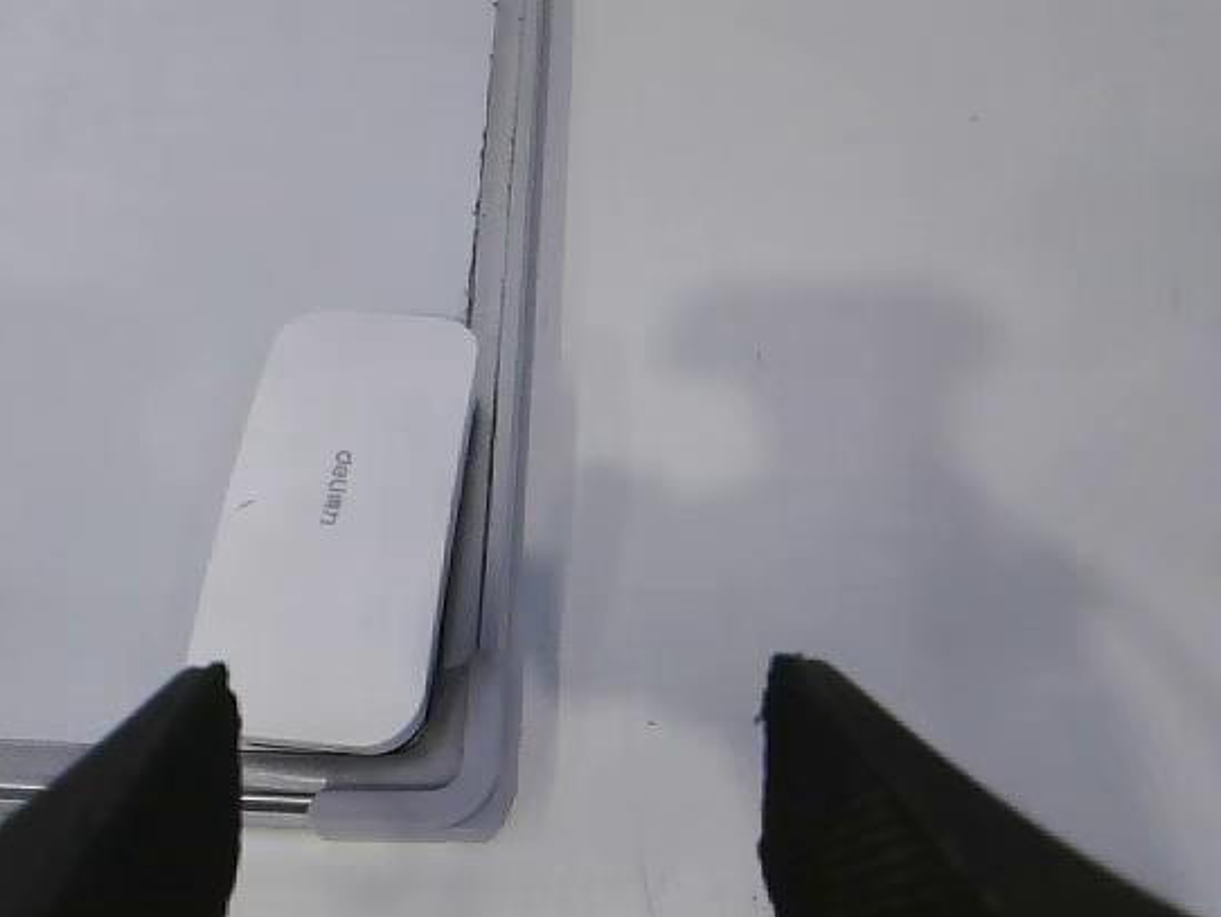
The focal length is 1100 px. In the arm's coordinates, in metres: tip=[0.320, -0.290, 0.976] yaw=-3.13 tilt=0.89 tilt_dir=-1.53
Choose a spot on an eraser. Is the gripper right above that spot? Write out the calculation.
Eraser: pixel (341, 530)
Spot straight below the gripper: (508, 910)
Offset right in the picture ≈ -0.041 m
Offset up in the picture ≈ 0.089 m
Picture right, in the arm's axes = (cos(yaw), sin(yaw)) = (cos(-3.13), sin(-3.13)) = (-1.000, -0.012)
Picture up, in the arm's axes = (-sin(yaw), cos(yaw)) = (0.012, -1.000)
Move = offset right × picture right + offset up × picture up = -0.041 × (-1.000, -0.012) + 0.089 × (0.012, -1.000) = (0.042, -0.089) m
New position = tip + move = (0.320, -0.290) + (0.042, -0.089) = (0.362, -0.379) m
Distance to move = √(0.042² + (-0.089)²) = 0.098 m
Lined up (within 0.02 m)? 0.098 ≥ 0.02, so no
